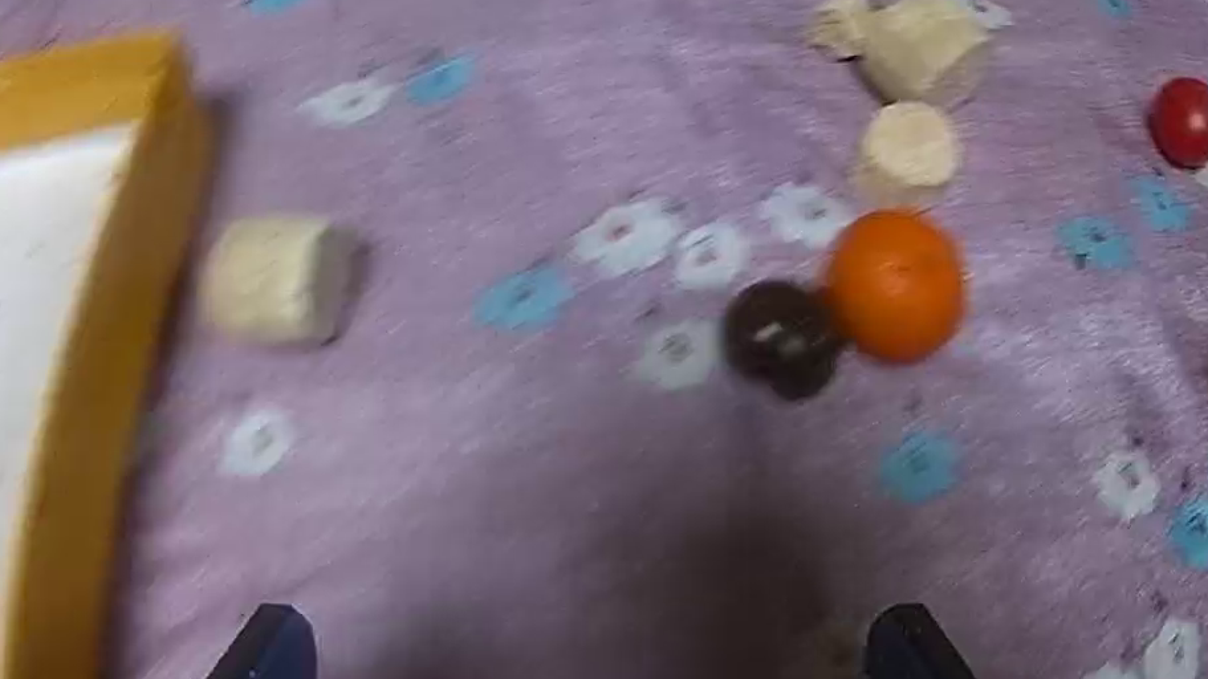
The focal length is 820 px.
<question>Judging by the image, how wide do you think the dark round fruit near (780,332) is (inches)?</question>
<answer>1.1 in.</answer>
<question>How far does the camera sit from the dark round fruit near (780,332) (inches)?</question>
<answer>6.7 in.</answer>
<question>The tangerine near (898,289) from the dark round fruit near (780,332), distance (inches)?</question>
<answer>1.1 in.</answer>
